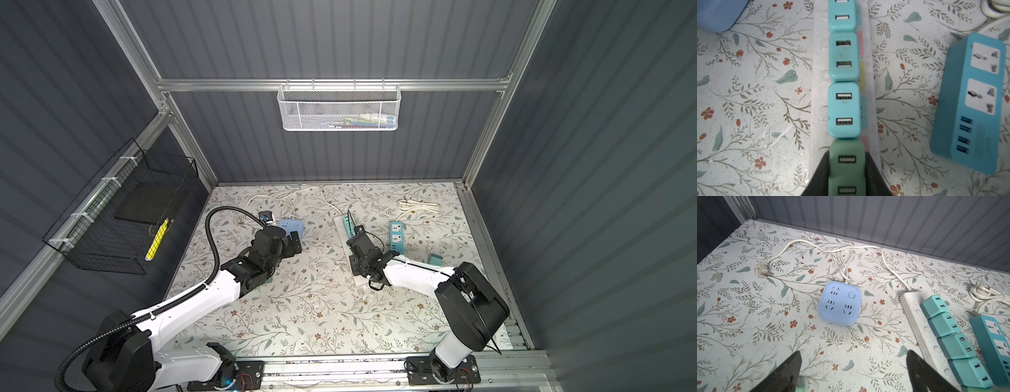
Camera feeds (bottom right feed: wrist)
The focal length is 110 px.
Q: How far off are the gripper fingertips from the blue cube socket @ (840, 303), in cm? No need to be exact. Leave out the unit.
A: 18
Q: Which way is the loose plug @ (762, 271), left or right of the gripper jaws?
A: left
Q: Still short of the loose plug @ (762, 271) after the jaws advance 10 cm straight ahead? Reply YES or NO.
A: YES
